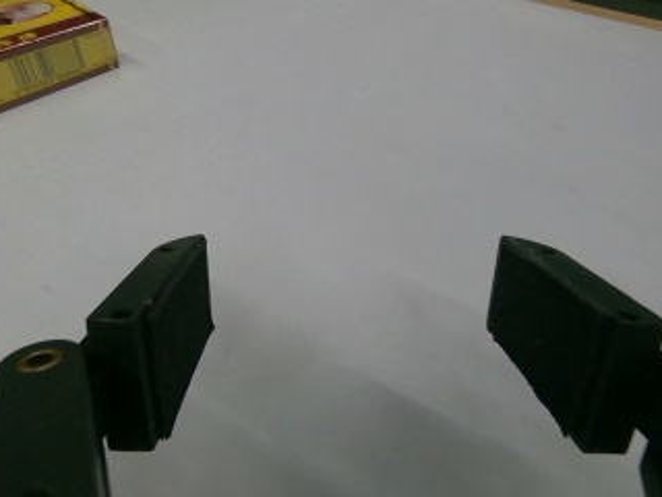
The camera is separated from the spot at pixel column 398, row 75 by 235 mm.
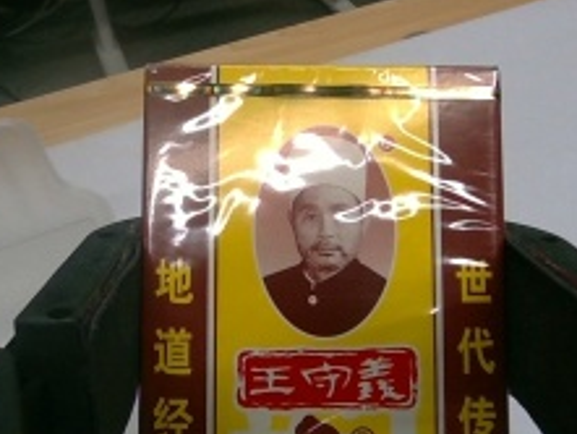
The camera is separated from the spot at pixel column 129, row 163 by 342 mm.
